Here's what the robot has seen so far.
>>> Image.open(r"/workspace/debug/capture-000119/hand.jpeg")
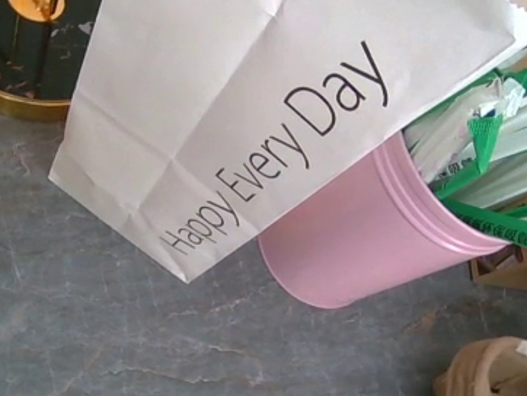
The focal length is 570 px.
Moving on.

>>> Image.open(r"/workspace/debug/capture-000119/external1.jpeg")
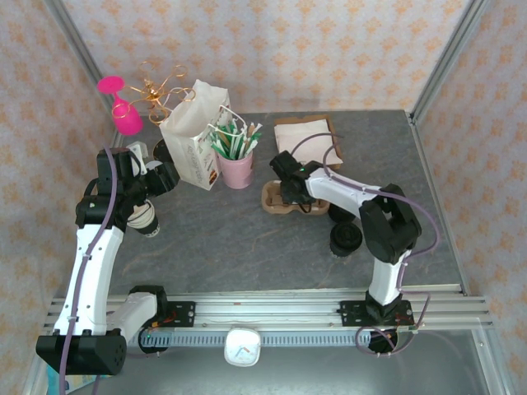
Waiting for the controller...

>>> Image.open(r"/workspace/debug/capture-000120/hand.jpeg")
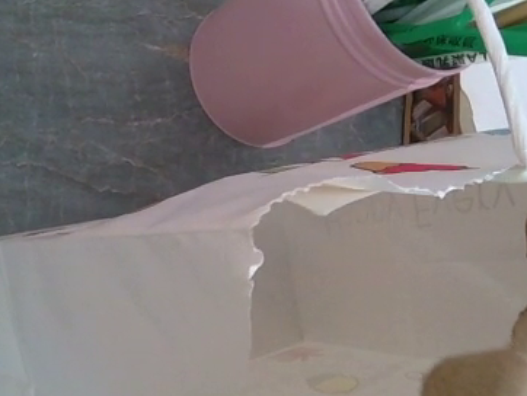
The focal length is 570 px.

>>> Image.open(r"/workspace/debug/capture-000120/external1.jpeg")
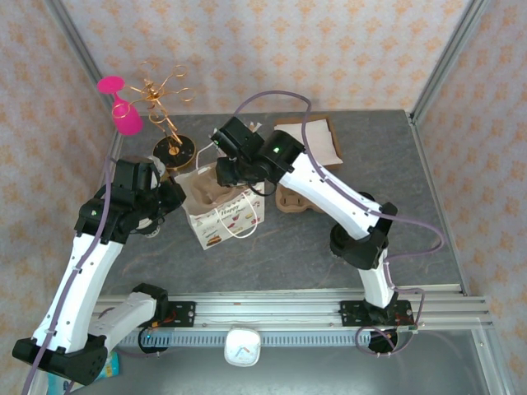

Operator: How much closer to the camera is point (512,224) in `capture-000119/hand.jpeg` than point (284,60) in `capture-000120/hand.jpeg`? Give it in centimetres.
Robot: 5.0 cm
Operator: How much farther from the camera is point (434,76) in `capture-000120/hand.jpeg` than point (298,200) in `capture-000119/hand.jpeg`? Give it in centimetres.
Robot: 4.8 cm
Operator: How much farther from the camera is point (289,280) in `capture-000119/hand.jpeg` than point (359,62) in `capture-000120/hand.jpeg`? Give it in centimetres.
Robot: 10.2 cm
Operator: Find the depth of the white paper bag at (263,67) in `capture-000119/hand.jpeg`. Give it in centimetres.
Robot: about 20.4 cm
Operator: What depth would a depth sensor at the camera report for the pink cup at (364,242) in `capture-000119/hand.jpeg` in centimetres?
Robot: about 32.4 cm
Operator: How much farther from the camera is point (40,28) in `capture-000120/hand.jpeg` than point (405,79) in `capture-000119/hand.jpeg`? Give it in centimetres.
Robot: 16.4 cm
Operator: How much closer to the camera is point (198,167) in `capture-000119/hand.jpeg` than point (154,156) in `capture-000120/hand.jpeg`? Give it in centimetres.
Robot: 10.5 cm
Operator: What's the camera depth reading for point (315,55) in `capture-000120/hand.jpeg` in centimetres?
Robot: about 30.4 cm
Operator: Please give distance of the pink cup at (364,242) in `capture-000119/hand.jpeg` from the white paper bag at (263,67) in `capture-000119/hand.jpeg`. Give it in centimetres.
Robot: about 15.0 cm
